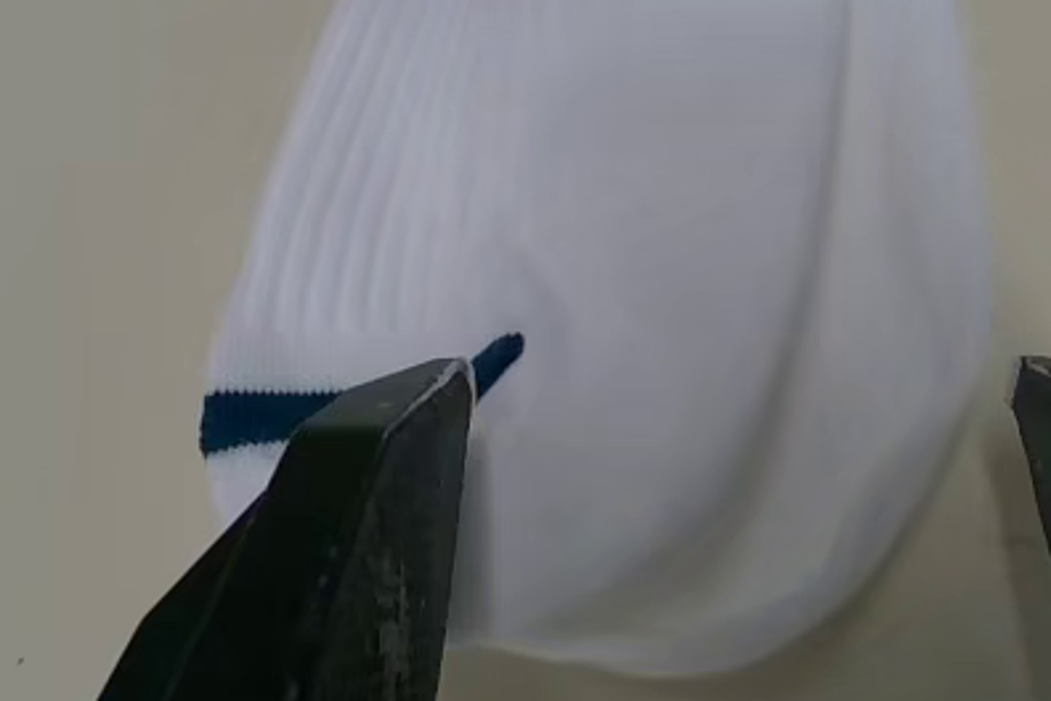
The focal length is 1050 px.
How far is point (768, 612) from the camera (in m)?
0.108
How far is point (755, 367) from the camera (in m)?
0.113
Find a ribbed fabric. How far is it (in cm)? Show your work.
Pixel: (635, 102)
Opposite edges: (277, 163), (975, 163)
Apparent size = 975 - 277 = 698 px
Physical size: about 9.4 cm
Distance from the camera = focal length * physical size / apparent size = 1050 * 9.4 / 698 = 14.1 cm
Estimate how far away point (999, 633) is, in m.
0.102
